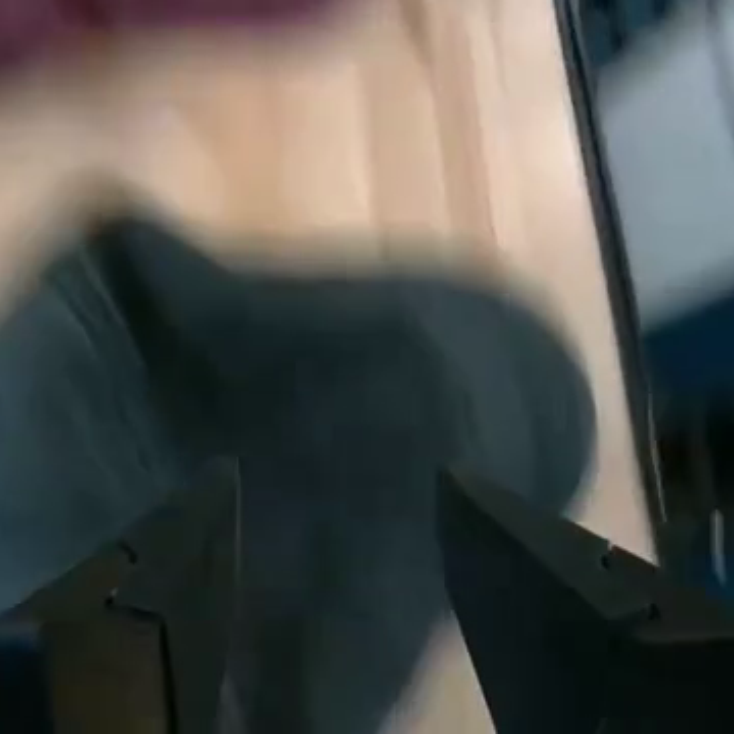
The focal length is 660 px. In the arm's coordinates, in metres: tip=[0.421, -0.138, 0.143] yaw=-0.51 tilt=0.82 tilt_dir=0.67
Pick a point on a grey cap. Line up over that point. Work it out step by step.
Grey cap: pixel (302, 410)
Where the gripper would land: (171, 569)
Offset right in the picture ≈ 0.045 m
Offset up in the picture ≈ 0.061 m
Picture right, in the arm's axes = (cos(yaw), sin(yaw)) = (cos(-0.51), sin(-0.51)) = (0.873, -0.488)
Picture up, in the arm's axes = (-sin(yaw), cos(yaw)) = (0.488, 0.873)
Move = offset right × picture right + offset up × picture up = 0.045 × (0.873, -0.488) + 0.061 × (0.488, 0.873) = (0.069, 0.031) m
New position = tip + move = (0.421, -0.138) + (0.069, 0.031) = (0.490, -0.107) m
Length of the move = √(0.069² + 0.031²) = 0.076 m
Lined up before moving (within 0.02 m)? 0.076 ≥ 0.02, so no
